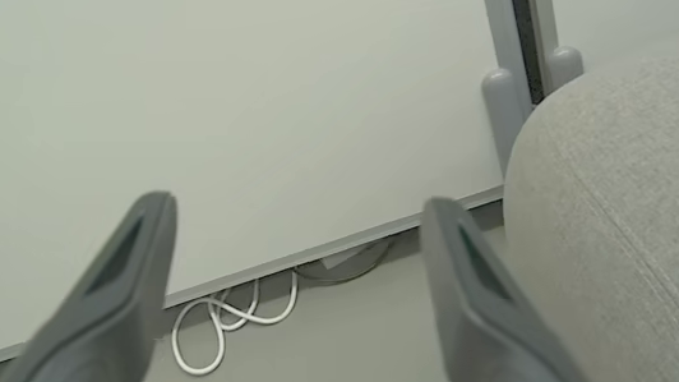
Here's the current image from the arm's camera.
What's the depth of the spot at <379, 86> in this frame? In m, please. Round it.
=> 0.75 m
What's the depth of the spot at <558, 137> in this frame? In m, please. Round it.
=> 0.43 m
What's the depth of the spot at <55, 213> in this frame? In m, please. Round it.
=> 0.79 m
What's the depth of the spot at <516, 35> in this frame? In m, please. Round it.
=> 0.74 m
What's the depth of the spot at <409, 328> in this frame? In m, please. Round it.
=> 0.79 m
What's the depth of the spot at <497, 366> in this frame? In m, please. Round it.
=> 0.07 m
